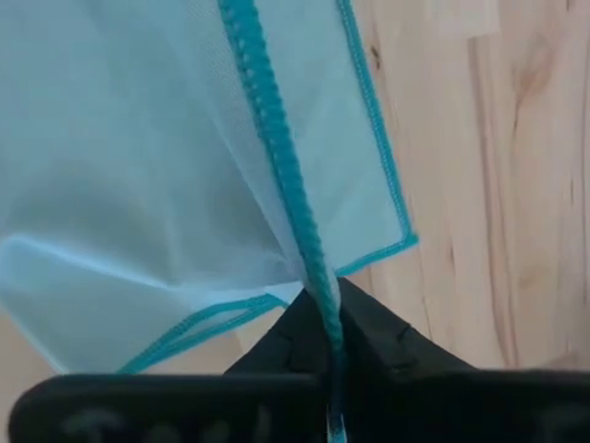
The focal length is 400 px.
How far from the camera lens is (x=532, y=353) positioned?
268 millimetres

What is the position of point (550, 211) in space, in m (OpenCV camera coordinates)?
(0.157, -0.006, 0.248)

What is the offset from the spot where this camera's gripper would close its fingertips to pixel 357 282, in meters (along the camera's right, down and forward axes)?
(0.026, 0.014, 0.113)

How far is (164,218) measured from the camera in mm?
186

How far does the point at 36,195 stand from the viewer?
0.17 meters

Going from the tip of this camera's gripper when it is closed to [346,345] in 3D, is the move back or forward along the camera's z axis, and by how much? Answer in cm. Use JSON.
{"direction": "back", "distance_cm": 3.1}

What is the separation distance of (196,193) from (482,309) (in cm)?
18.7

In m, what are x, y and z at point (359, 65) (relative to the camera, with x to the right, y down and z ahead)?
(0.032, -0.077, 0.199)

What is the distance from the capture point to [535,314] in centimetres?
26.1

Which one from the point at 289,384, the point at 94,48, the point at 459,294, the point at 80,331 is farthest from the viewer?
the point at 459,294

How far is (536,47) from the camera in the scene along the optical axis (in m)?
0.22

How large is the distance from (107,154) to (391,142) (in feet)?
0.46

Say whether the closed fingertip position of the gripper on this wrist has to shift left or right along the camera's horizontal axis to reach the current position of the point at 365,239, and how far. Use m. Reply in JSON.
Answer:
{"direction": "right", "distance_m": 0.030}

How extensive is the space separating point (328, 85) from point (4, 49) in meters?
0.14

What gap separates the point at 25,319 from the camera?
18.0 cm

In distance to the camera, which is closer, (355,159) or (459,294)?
(355,159)

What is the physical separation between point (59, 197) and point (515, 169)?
0.792ft

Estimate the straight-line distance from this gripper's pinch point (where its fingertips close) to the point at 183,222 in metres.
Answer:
0.10

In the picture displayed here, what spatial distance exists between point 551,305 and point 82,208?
284mm

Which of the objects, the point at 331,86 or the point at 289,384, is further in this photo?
the point at 331,86

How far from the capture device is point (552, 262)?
25.7 cm

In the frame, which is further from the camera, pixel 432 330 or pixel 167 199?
pixel 432 330

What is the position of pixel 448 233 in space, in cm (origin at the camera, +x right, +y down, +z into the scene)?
(8.8, 0.7, 23.1)

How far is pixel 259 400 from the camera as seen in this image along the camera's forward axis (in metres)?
0.04

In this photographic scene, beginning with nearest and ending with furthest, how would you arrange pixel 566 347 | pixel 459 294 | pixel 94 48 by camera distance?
pixel 94 48 < pixel 459 294 < pixel 566 347

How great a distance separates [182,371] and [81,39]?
162 mm

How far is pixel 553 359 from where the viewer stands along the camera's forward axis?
0.28 meters
